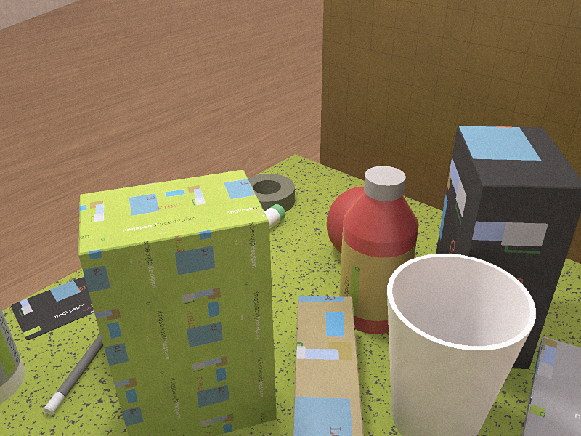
I need to know if the card at pixel column 53, row 308 is closer than 34 cm to the camera. Write 1 for yes and 0 for no.
Answer: 0
How far does the camera sit from the box at pixel column 513, row 210?
Answer: Approximately 35.1 cm
Checking: how far is the bottle at pixel column 376, row 245 from my camera right now?
Answer: Approximately 41.2 cm
